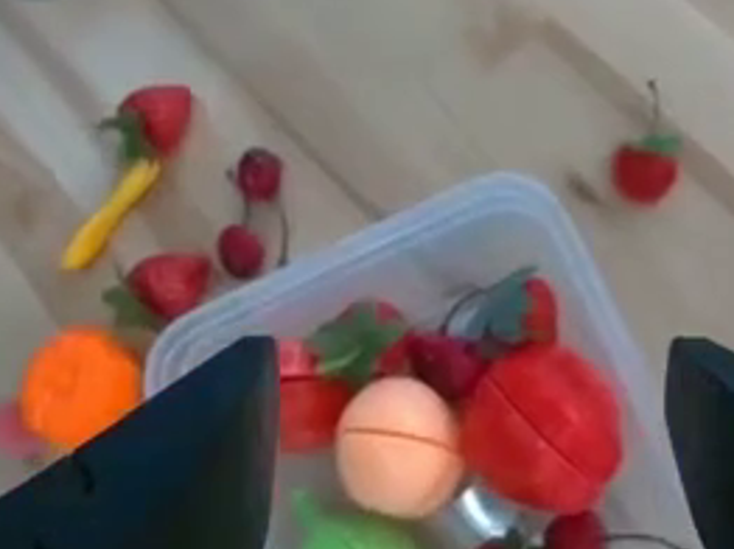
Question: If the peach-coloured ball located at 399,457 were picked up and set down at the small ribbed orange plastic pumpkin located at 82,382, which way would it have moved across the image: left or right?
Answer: Left.

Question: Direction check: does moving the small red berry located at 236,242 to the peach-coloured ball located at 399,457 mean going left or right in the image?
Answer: Right.

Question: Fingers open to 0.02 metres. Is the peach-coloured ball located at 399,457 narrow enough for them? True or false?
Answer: False.

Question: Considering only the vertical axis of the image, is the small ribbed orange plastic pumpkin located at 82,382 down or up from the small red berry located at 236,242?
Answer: Down.

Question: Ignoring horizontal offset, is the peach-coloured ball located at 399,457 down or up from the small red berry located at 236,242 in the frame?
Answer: Down.

